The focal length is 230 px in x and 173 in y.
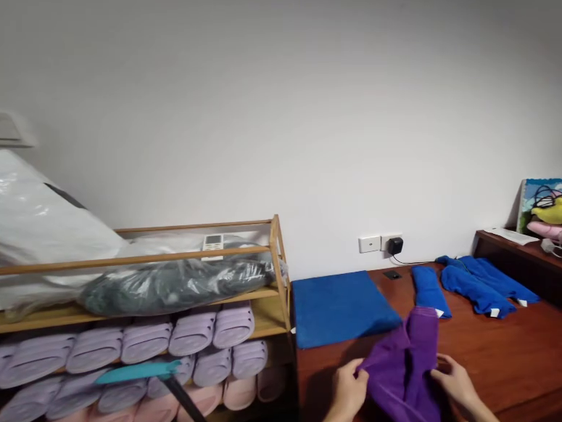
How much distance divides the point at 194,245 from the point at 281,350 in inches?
21.31

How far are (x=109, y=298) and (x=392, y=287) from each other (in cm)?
74.2

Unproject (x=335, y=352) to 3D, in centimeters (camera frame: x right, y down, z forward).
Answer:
(12.5, 44.7, 51.7)

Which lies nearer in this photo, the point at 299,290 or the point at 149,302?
the point at 149,302

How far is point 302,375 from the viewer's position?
0.487 meters

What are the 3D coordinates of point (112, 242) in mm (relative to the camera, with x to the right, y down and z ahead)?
(-347, 97, 651)

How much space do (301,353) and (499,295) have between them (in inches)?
25.15

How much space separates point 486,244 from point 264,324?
3.275 feet

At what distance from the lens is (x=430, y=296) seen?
62.6cm

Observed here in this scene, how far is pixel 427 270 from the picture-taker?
74.6 centimetres

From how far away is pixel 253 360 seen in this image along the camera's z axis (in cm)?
74.1

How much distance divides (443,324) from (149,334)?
0.807m

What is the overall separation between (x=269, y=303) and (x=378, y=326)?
37.1 cm

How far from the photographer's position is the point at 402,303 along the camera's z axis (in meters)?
0.633

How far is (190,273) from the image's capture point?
59.2 cm

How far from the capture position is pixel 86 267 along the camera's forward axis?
645mm

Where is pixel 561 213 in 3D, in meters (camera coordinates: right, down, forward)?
(0.967, 0.001, 0.549)

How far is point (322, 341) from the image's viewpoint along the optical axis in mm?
566

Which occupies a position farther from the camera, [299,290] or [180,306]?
[299,290]

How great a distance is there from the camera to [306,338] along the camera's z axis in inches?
23.10
